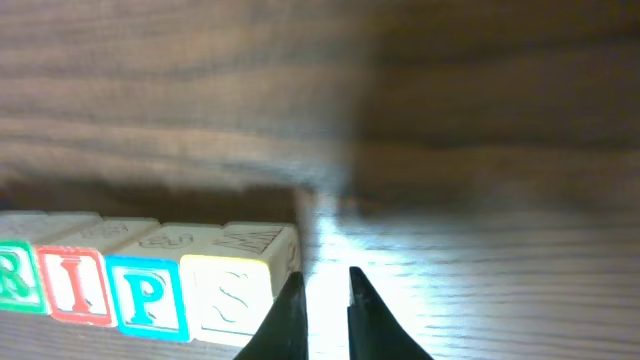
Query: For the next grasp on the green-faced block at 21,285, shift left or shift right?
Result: left
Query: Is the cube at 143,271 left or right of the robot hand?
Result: left
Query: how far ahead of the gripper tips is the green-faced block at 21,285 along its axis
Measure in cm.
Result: 2cm
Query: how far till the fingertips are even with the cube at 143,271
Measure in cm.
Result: 1cm
